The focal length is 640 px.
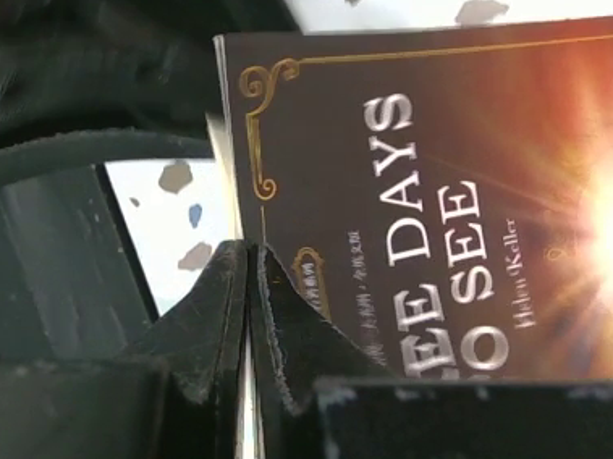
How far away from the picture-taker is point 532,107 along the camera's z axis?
0.662 feet

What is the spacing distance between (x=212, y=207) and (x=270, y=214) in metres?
0.15

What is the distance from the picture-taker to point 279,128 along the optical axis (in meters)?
0.15

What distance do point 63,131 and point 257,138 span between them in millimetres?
46

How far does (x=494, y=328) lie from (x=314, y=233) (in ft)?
0.23

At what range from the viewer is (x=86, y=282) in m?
0.32

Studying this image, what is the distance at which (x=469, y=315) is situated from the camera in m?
0.19

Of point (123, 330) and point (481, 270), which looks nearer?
point (481, 270)

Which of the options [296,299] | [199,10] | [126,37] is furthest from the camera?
[199,10]

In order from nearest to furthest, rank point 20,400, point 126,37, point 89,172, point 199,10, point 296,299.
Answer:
point 20,400 → point 296,299 → point 126,37 → point 199,10 → point 89,172

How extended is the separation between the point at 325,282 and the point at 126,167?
0.18m

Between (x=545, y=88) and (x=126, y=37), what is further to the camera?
(x=545, y=88)

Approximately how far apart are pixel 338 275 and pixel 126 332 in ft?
0.64

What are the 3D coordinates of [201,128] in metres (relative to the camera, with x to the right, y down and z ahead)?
(-0.029, -0.027, 0.169)

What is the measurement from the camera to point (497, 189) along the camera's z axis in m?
0.19

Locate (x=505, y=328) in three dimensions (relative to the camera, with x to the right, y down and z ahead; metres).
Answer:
(0.058, 0.029, 0.195)

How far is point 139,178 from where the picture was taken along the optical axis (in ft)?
1.01

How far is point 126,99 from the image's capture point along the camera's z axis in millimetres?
147

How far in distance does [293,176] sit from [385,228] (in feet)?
0.10

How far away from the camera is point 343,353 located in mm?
87

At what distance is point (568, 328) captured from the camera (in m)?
0.20

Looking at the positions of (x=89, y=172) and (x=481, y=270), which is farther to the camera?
(x=89, y=172)

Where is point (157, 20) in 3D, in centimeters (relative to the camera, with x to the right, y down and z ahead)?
(-3.7, -5.1, 15.1)
